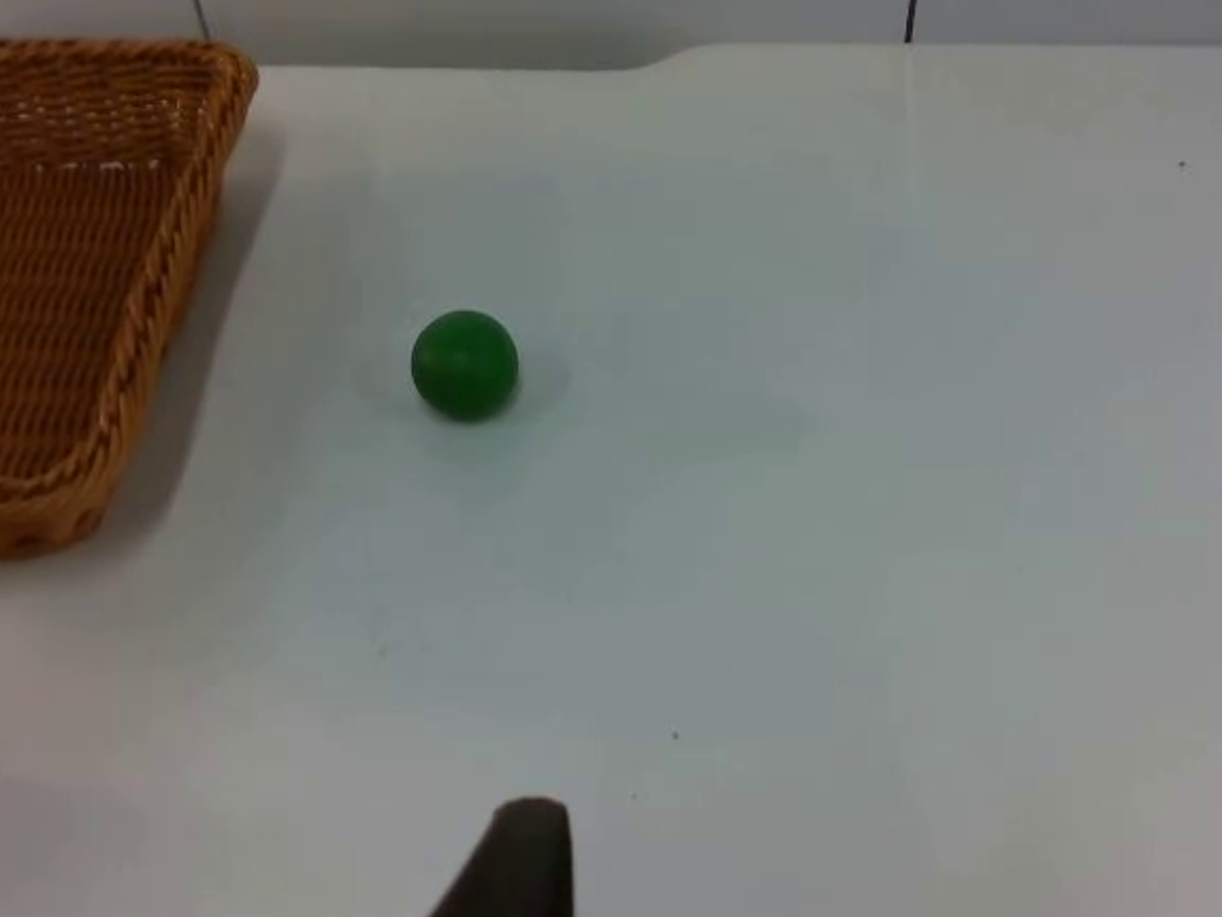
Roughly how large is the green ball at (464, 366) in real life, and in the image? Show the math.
Actual size: about 4.4 cm
Edge pixels: (464, 312), (464, 419)
Apparent size = 419 - 312 = 107 px
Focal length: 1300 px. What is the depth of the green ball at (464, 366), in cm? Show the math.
Distance = focal length * actual size / apparent size = 1300 * 4.4 / 107 = 53.5 cm
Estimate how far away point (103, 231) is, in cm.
62.0
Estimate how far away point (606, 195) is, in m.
0.648
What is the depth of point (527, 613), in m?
0.483
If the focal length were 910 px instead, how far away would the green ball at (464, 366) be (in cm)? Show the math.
Distance = focal length * actual size / apparent size = 910 * 4.4 / 107 = 37.4 cm
